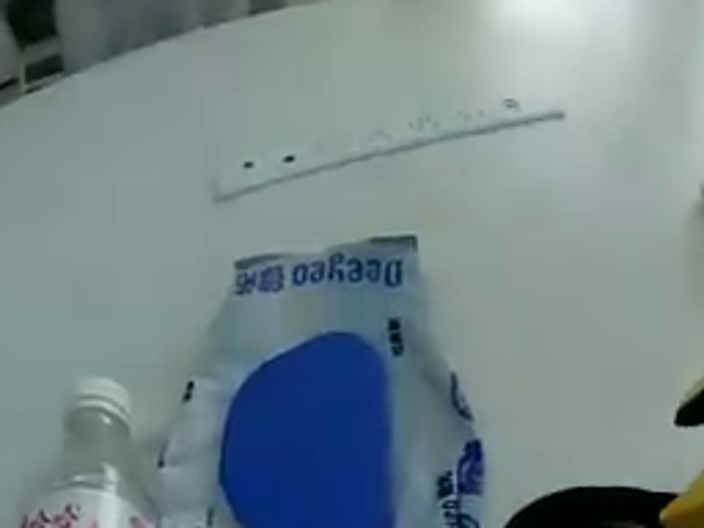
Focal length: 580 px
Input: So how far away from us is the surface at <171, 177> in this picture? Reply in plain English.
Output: Approximately 18.3 inches.
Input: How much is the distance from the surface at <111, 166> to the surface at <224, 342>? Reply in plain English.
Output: Around 12.6 inches, point to point.
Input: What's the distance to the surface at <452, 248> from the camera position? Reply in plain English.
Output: Roughly 13.1 inches.
